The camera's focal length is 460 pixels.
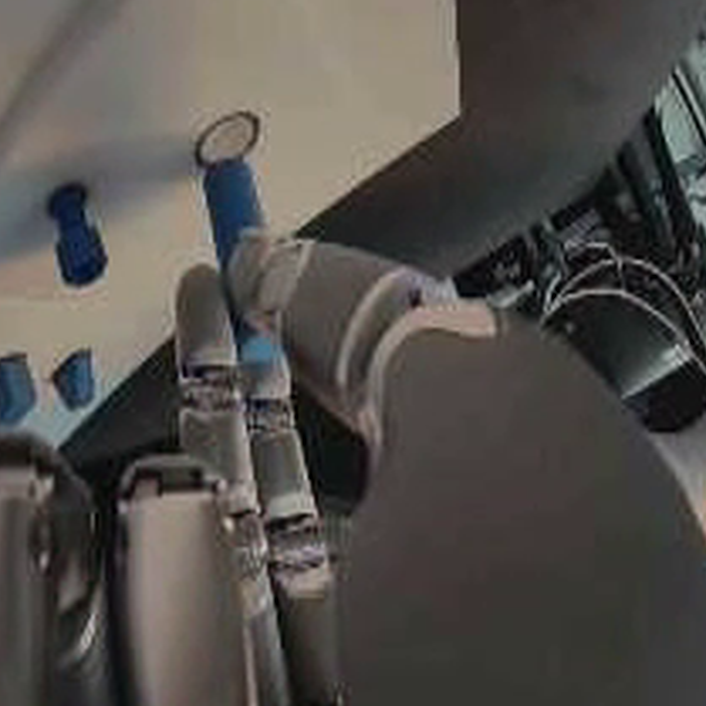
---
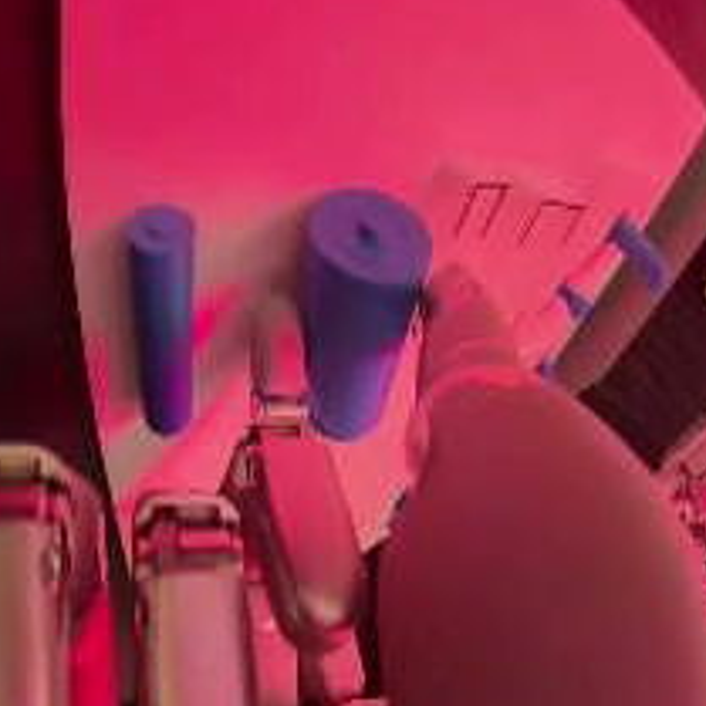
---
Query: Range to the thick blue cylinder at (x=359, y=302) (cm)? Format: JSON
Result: {"estimate_cm": 11.2}
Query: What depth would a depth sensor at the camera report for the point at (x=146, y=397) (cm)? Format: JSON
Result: {"estimate_cm": 11.1}
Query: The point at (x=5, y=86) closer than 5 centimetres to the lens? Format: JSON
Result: {"estimate": false}
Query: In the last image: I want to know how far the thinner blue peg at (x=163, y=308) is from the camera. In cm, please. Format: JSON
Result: {"estimate_cm": 9.5}
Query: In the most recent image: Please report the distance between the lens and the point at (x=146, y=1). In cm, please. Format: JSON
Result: {"estimate_cm": 6.6}
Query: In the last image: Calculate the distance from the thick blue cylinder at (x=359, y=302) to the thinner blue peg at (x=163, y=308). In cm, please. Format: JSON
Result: {"estimate_cm": 4.6}
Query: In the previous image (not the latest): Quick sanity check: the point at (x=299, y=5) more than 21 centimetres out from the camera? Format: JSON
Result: {"estimate": false}
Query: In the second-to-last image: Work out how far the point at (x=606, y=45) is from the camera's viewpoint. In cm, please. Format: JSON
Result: {"estimate_cm": 21.4}
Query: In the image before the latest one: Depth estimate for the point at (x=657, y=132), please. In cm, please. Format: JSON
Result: {"estimate_cm": 47.5}
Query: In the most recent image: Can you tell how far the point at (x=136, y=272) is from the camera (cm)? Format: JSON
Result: {"estimate_cm": 9.0}
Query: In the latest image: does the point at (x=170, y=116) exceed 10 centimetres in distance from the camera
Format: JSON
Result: {"estimate": false}
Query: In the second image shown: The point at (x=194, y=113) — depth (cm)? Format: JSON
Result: {"estimate_cm": 8.5}
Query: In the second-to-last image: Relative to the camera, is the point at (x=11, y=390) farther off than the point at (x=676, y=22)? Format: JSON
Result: {"estimate": false}
